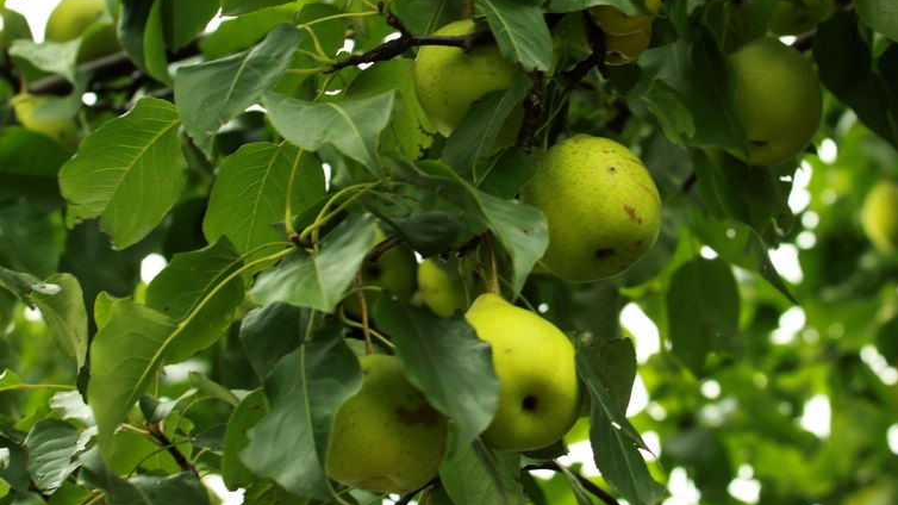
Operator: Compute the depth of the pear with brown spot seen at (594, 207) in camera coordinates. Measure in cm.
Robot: About 90.4 cm.
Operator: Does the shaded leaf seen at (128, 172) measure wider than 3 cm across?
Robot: Yes.
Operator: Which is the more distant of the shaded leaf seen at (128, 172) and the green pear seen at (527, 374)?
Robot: The shaded leaf.
